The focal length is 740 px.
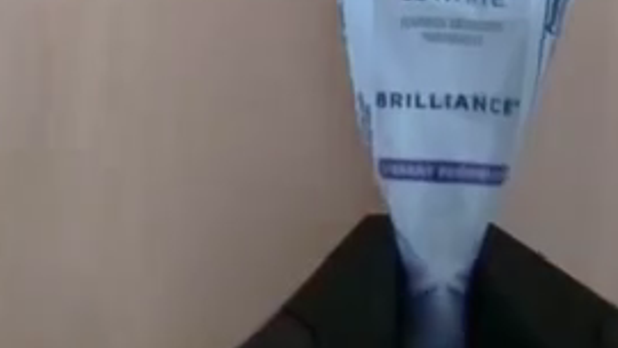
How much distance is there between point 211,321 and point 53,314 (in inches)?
0.97

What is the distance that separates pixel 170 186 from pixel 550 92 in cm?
6.7

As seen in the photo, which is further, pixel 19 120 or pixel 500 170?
pixel 19 120

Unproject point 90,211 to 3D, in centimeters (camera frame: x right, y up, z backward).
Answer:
(-3.5, -0.6, -12.2)

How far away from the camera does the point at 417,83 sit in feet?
0.298

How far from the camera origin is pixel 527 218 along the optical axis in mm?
124

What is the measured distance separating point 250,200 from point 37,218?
34mm

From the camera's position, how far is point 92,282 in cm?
12.1

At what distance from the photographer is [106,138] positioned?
12.4 cm

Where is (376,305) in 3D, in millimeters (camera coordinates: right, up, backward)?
(7, -14, -78)

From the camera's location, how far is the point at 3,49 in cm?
12.5

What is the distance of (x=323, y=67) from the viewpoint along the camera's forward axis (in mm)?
126

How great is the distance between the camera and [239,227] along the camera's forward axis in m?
0.123

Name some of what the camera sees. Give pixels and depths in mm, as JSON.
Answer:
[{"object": "small white toothpaste tube", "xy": [452, 8], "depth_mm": 91}]

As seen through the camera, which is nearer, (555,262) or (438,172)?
(438,172)

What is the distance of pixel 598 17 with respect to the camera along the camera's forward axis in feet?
0.421

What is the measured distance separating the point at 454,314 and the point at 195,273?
0.048 m
